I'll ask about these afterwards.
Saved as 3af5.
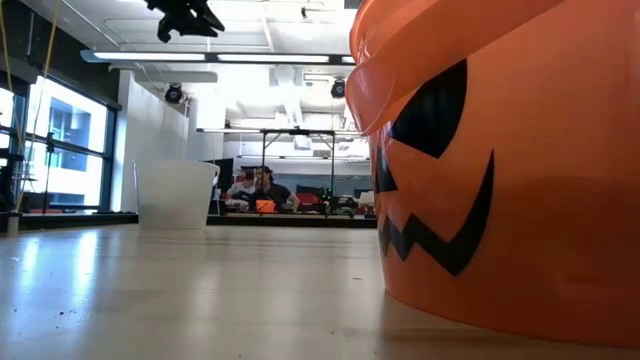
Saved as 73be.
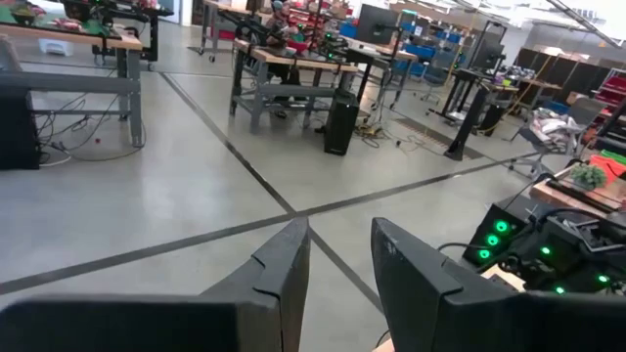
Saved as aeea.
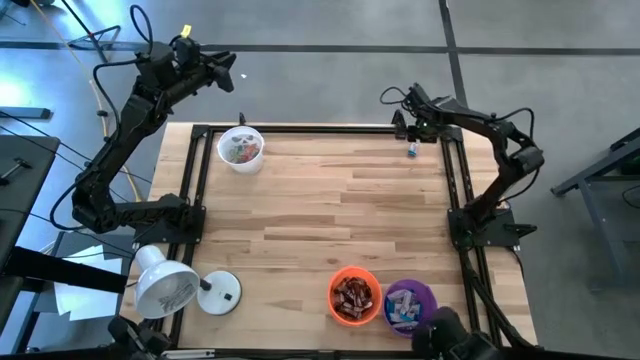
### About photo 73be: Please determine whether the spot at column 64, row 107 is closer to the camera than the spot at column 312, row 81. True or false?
true

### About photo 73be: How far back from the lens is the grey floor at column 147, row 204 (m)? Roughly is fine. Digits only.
2.1

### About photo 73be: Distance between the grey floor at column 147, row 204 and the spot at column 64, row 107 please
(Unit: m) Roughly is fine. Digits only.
1.3

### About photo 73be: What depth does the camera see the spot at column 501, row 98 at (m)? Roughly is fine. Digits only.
5.8

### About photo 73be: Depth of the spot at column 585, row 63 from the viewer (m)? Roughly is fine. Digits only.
5.0

